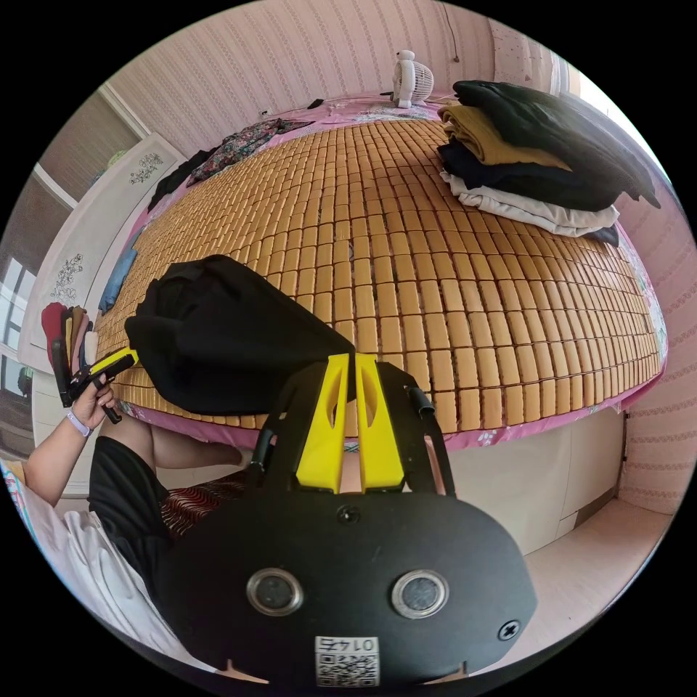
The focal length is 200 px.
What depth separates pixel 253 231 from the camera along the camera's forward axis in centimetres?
28.5

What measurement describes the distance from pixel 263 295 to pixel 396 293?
0.516 ft

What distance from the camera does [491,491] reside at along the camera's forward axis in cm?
52.0

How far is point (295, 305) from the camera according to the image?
219mm

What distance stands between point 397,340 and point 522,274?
0.587 feet

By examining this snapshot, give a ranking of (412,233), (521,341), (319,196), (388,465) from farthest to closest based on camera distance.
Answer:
(319,196) > (412,233) > (521,341) > (388,465)

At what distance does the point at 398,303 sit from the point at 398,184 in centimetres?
22.2

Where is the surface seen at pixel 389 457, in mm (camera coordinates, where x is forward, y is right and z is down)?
(63, 14, 35)

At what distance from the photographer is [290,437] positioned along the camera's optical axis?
0.226ft

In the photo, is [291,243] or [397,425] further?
[291,243]

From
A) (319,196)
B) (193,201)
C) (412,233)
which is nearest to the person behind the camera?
(412,233)

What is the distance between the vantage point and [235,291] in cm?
24.2

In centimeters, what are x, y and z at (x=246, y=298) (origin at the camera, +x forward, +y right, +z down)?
(23.5, -13.2, -7.1)

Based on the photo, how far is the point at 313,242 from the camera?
245 mm

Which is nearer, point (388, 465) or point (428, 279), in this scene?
point (388, 465)

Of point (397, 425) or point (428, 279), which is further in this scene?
point (428, 279)

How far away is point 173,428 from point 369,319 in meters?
0.379

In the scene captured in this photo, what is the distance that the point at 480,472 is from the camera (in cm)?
54.9

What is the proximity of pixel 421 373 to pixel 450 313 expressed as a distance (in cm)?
6.9

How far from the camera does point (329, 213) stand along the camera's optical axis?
0.253 meters

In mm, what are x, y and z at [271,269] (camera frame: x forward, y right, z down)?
(245, -103, -112)

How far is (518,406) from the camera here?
0.151m

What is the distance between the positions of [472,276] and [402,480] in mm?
219
